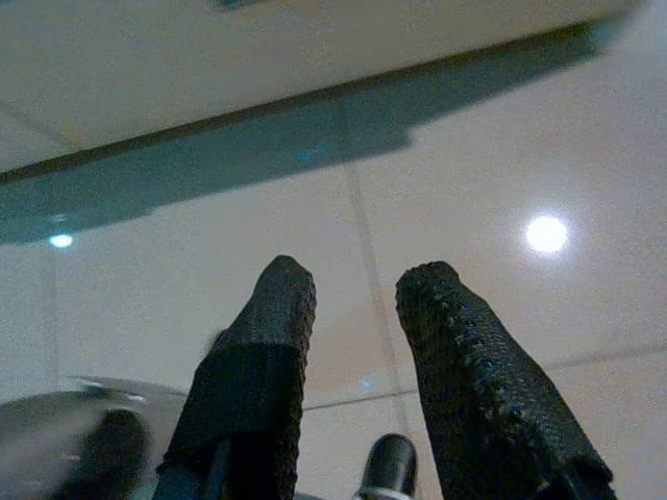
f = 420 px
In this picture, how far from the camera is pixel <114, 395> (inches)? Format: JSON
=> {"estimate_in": 11.5}
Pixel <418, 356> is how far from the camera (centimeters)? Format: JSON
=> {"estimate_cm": 9.0}
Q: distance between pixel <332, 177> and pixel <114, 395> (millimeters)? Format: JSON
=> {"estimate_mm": 457}
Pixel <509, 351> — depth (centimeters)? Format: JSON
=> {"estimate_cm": 6.6}
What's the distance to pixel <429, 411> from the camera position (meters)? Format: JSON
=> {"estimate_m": 0.082}
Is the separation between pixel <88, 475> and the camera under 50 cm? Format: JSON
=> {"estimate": true}
